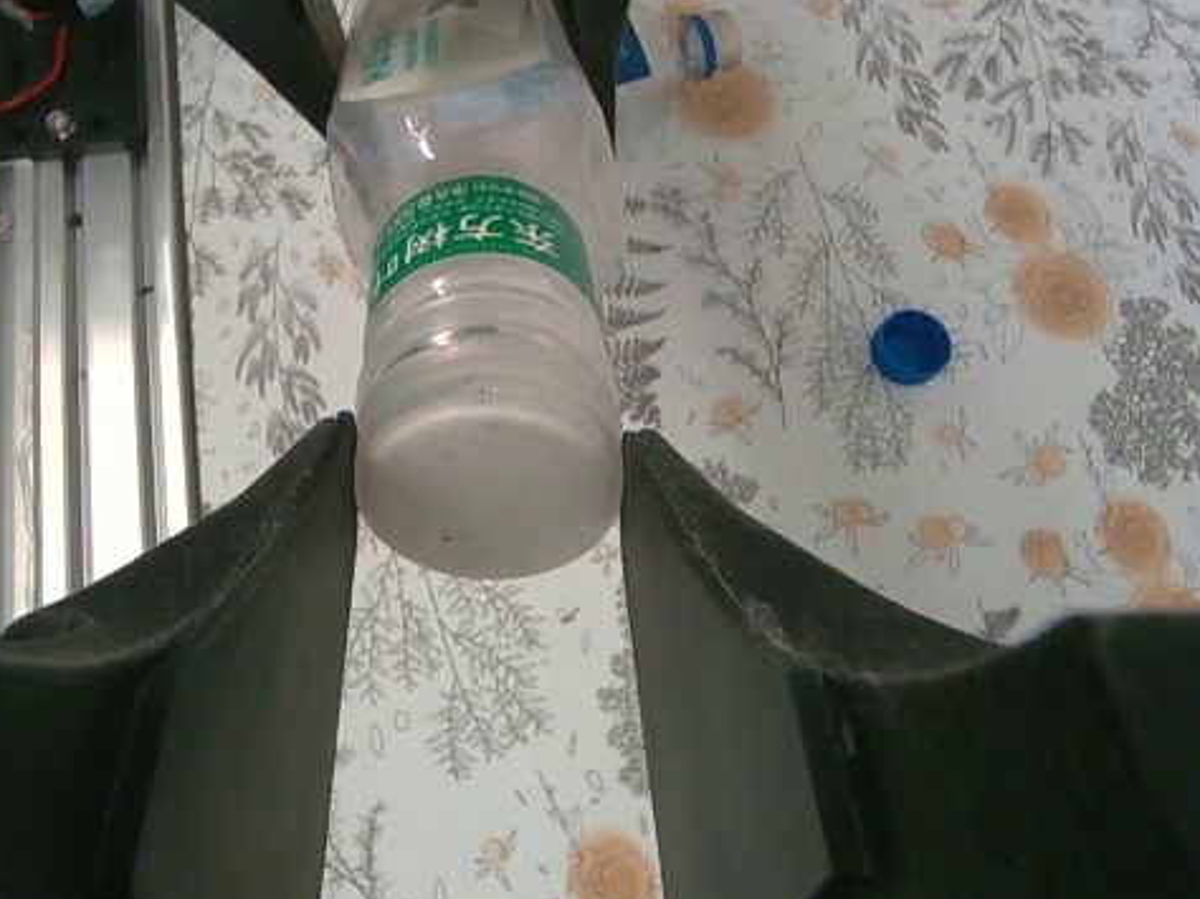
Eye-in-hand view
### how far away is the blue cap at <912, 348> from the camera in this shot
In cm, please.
42.2

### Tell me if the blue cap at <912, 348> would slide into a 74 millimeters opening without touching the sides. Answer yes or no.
Yes.

